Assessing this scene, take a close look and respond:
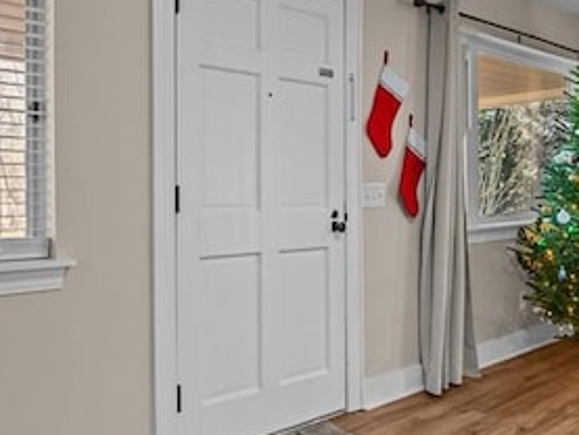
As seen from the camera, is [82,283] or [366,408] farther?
[366,408]

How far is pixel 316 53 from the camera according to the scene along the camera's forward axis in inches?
119

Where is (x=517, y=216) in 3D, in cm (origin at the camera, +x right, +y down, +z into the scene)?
(163, -1, 443)

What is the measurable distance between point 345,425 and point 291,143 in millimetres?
1385

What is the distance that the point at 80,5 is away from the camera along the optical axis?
7.43 feet

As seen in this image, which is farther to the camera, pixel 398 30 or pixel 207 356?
pixel 398 30

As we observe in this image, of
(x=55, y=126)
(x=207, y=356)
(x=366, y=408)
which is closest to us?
(x=55, y=126)

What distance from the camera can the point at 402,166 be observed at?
3460mm

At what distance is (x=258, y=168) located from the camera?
2.87m

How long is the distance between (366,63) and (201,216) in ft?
4.09

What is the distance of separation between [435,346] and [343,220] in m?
0.91

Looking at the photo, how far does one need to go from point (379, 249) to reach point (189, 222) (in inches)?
46.6

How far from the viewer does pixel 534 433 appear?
2.95 m

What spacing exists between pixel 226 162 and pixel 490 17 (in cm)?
225

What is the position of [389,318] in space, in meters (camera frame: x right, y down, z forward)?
(0.55, 0.55, 3.44)

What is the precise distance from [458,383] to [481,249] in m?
0.91

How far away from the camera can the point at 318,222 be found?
122 inches

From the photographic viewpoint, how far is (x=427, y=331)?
353 cm

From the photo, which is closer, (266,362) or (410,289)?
(266,362)

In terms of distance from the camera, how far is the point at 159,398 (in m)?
2.55

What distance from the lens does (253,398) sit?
9.52ft

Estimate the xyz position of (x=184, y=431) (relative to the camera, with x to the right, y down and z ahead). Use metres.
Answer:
(-0.42, 0.87, 2.65)

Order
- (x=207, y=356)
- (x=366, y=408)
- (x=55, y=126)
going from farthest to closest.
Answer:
(x=366, y=408)
(x=207, y=356)
(x=55, y=126)
